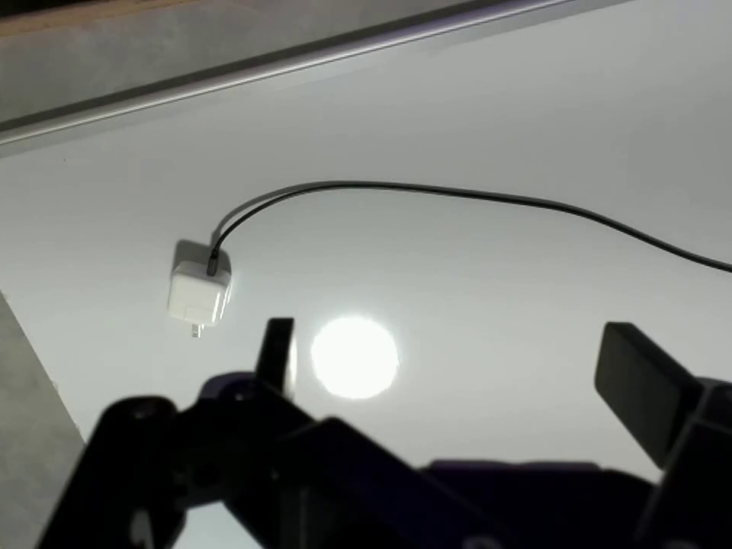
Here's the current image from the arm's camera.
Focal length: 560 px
The camera is separated from pixel x=421, y=78 by 415 millimetres.
The distance between the lens and pixel x=454, y=298 is 493 millimetres.
Pixel x=313, y=510 and pixel x=579, y=415 sit about 508 millimetres from each other.
Looking through the camera, pixel x=187, y=310 is about 463 millimetres away.
Of pixel x=579, y=415 and pixel x=437, y=222, the one farther from the camera is pixel x=579, y=415.
